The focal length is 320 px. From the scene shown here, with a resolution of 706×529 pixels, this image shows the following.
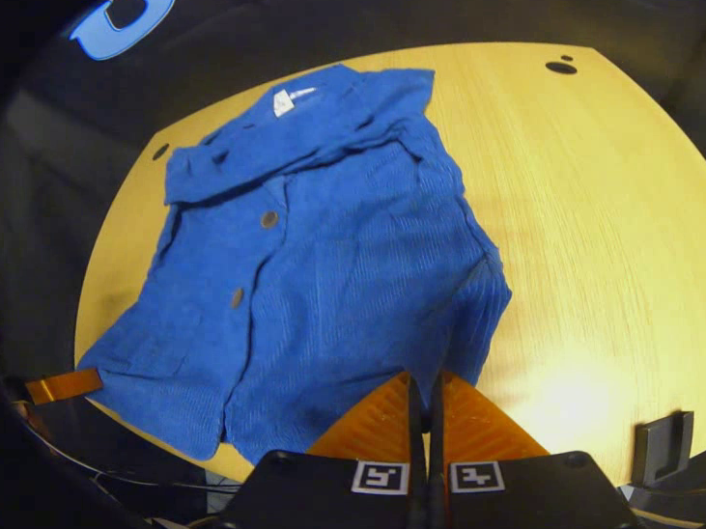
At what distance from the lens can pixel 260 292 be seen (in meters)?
0.291

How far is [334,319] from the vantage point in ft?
0.875

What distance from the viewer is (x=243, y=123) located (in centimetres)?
51.9

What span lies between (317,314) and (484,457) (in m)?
0.214

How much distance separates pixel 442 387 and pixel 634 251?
24.2 centimetres

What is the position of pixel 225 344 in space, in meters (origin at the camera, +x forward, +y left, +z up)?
(0.282, 0.130, -0.087)

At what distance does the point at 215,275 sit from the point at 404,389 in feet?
0.926

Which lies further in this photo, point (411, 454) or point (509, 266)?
point (509, 266)

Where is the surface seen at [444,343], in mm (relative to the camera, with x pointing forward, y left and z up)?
(217, -66, -67)

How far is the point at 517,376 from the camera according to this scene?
0.651 ft

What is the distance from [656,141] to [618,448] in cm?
42.3

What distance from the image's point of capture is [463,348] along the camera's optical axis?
208 mm

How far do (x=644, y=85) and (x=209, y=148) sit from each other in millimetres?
939

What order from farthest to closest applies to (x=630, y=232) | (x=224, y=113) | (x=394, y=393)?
1. (x=224, y=113)
2. (x=630, y=232)
3. (x=394, y=393)

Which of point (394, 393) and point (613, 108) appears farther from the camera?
point (613, 108)

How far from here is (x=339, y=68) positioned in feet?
1.578

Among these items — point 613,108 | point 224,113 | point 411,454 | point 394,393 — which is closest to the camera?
point 411,454

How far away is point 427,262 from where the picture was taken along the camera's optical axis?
259 mm

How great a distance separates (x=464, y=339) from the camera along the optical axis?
8.31 inches

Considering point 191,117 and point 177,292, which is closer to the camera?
point 177,292

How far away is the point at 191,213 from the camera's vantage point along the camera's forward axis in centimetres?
40.3

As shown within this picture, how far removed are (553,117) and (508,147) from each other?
103 mm

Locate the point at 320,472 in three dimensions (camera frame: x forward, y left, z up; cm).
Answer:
(6.6, 1.3, -6.2)
